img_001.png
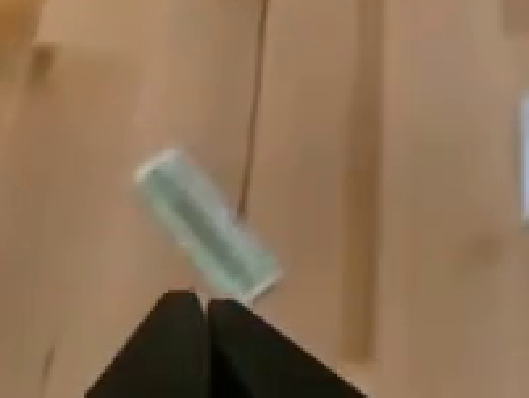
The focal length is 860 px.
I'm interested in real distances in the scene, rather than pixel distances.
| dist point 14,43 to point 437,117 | 15.9 centimetres |
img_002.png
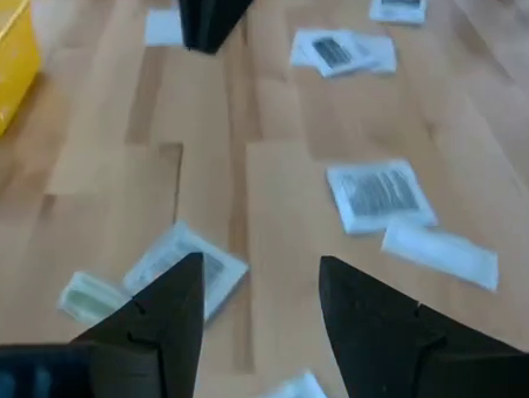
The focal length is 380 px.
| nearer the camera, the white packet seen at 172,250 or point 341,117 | The white packet seen at 172,250 |
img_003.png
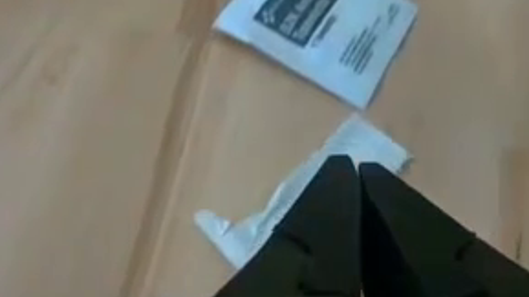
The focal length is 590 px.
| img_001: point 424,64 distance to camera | 32.4 centimetres |
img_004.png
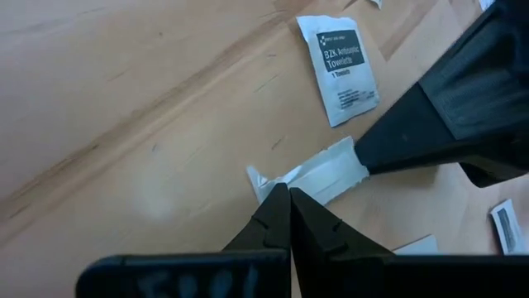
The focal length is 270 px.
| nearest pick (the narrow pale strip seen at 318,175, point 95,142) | Point 95,142 |
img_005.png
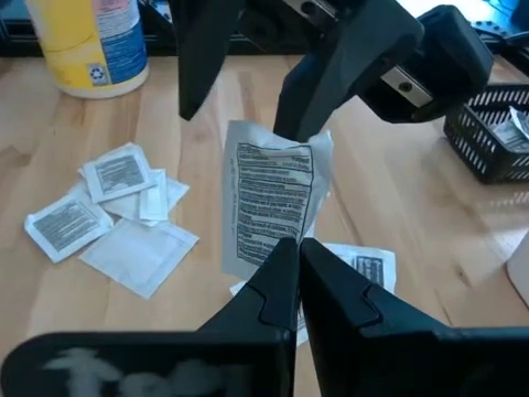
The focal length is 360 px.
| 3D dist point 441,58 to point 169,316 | 21.5 centimetres |
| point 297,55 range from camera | 50.6 centimetres |
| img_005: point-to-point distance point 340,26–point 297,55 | 39.0 centimetres |
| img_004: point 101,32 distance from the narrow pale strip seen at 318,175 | 9.7 centimetres |
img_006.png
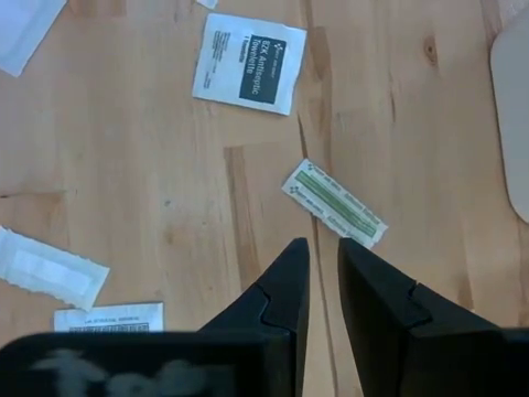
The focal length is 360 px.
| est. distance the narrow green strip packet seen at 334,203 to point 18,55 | 19.0 centimetres |
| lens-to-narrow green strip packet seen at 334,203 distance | 20.0 centimetres |
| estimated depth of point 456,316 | 5.8 centimetres |
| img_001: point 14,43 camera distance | 31.8 centimetres |
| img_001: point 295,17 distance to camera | 33.2 centimetres |
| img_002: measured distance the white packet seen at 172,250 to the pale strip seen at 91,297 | 4.9 centimetres |
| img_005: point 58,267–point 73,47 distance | 22.6 centimetres |
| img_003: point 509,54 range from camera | 19.9 centimetres |
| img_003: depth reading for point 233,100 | 18.5 centimetres |
